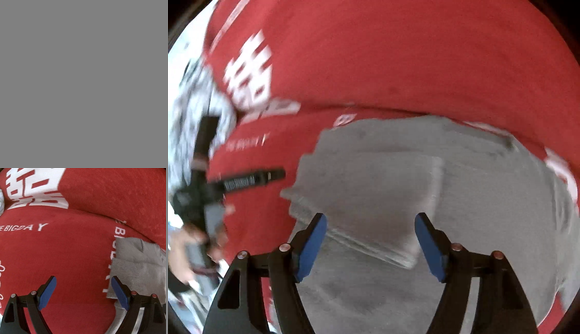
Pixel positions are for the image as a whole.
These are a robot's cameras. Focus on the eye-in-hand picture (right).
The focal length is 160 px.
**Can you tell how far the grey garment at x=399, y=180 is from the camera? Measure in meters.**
0.179 meters or so.

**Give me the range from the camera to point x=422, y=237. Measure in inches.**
It's 3.8 inches away.

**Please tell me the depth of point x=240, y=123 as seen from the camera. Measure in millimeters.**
Roughly 399 millimeters.

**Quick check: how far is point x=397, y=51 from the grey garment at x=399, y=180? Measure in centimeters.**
Around 17.7 centimeters.

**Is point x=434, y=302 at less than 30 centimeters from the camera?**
Yep

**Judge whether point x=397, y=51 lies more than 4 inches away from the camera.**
Yep

